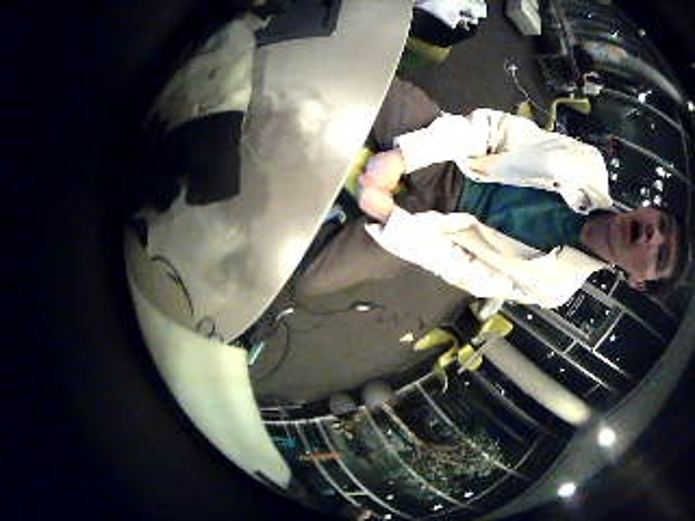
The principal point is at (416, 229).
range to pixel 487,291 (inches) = 17.5
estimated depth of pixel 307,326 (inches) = 40.1
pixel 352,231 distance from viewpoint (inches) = 16.1
